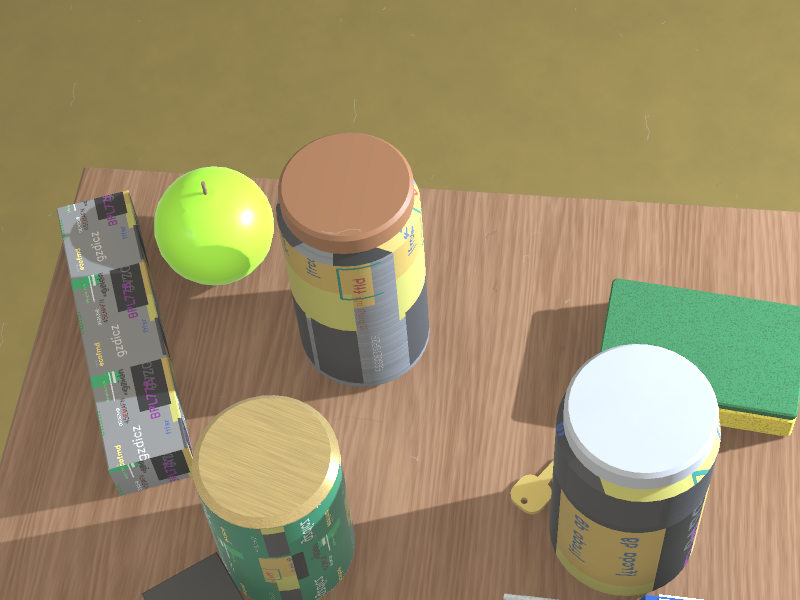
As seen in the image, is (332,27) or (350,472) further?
(332,27)

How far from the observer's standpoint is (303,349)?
3.035 ft

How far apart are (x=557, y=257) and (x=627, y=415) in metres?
0.237

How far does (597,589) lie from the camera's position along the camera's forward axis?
833mm

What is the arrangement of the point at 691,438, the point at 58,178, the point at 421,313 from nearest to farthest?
the point at 691,438 < the point at 421,313 < the point at 58,178

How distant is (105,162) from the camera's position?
2.010 meters

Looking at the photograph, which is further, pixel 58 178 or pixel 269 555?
pixel 58 178

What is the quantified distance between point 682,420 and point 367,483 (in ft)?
0.713

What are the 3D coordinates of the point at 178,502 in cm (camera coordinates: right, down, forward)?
(-12.6, 11.5, 88.2)

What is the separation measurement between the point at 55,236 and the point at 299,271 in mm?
1185

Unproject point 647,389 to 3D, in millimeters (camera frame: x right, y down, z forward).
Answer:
(118, 43, 744)

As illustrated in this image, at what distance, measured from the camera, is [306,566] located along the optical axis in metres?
0.803

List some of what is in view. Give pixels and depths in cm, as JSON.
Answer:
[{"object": "can", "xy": [275, 498], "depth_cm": 75.9}, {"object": "key", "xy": [533, 491], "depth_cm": 87.1}]

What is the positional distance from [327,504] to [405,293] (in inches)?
5.37

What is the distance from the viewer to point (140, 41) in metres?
2.121

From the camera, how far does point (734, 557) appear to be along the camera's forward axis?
847 mm

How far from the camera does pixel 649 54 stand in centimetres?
206.2

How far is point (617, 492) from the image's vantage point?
0.736 metres
